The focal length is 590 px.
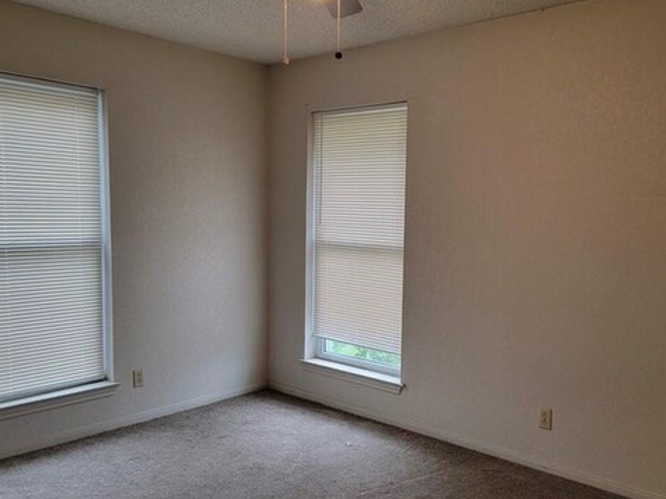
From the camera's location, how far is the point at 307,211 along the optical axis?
431 cm

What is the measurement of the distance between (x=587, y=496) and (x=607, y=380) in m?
0.58

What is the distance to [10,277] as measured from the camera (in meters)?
3.36

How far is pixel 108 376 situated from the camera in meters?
3.79

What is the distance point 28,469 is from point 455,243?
104 inches

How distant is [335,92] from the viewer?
160 inches

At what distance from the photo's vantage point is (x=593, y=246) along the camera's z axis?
2934 mm

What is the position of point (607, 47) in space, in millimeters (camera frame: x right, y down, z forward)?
(1351, -996, 2852)

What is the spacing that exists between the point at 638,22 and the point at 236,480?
9.88 feet

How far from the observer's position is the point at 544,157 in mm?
3083

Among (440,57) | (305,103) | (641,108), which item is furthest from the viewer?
(305,103)

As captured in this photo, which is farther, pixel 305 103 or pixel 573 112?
pixel 305 103

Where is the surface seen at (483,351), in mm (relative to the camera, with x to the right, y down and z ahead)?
(869, 588, 3381)

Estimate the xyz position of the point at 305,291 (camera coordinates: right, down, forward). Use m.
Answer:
(-0.20, 0.31, 4.36)

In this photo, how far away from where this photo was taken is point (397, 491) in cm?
295

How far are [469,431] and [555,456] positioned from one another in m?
0.52

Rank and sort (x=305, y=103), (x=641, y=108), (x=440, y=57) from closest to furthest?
(x=641, y=108) → (x=440, y=57) → (x=305, y=103)

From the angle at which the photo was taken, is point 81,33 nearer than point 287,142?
Yes

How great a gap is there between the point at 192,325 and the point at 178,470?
3.92 feet

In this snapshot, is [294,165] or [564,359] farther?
[294,165]

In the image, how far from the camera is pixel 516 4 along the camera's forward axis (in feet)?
9.84

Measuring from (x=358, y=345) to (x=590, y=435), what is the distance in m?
1.63

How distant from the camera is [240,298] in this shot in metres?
4.48
